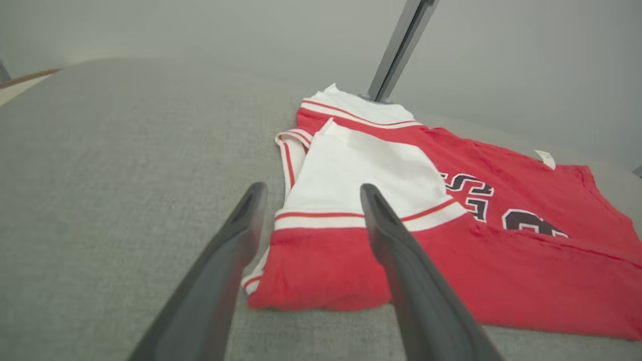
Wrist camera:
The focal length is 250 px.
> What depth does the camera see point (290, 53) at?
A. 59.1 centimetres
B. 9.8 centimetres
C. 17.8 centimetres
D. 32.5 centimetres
A. 59.1 centimetres
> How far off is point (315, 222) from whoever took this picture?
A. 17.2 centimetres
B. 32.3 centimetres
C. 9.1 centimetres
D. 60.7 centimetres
A. 17.2 centimetres
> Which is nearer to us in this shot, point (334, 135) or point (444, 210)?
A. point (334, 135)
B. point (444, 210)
B. point (444, 210)
